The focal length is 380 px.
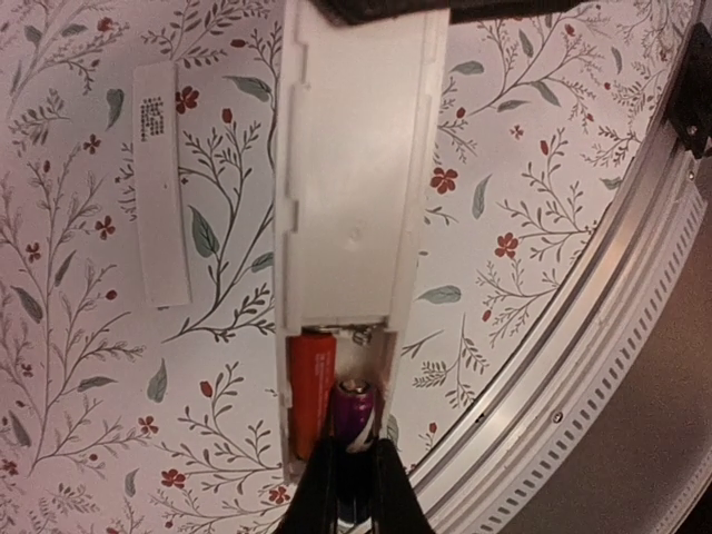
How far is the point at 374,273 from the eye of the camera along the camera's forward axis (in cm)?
7.4

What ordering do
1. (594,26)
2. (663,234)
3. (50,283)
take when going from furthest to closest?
1. (663,234)
2. (594,26)
3. (50,283)

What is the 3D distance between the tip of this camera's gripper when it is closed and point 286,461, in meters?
0.020

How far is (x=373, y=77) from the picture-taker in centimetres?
5.8

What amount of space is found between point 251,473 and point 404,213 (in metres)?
0.236

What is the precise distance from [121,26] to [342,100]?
9.39 inches

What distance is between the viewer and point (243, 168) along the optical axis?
0.694ft

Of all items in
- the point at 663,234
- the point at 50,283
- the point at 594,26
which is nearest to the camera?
the point at 50,283

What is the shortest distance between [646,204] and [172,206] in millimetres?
374

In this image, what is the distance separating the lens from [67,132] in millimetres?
189

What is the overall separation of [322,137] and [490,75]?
0.742 feet

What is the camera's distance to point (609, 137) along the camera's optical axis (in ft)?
0.831

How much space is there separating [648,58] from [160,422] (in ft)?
1.709

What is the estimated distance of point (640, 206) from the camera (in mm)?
264

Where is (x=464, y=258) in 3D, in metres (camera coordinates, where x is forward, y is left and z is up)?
(0.239, -0.072, 0.002)

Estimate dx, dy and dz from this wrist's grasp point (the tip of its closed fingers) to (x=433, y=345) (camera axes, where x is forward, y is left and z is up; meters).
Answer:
(0.148, -0.052, -0.003)

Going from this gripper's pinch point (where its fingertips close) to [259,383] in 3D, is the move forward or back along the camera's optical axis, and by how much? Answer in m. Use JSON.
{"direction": "forward", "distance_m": 0.131}

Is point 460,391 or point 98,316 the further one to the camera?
point 460,391

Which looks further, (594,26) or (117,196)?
(594,26)

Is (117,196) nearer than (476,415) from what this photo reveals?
Yes

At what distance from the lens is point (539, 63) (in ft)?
0.780

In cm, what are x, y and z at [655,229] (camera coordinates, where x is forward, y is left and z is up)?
(27.0, -27.6, 2.9)

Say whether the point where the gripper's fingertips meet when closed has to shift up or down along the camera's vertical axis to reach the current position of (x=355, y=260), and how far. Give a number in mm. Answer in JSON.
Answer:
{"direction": "up", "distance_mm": 53}

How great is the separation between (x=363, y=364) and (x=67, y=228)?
0.219 metres

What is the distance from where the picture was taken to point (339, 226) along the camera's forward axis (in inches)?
2.68

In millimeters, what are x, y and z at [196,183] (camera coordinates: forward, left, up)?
(208, 92, 46)

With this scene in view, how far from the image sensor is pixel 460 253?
0.781 ft
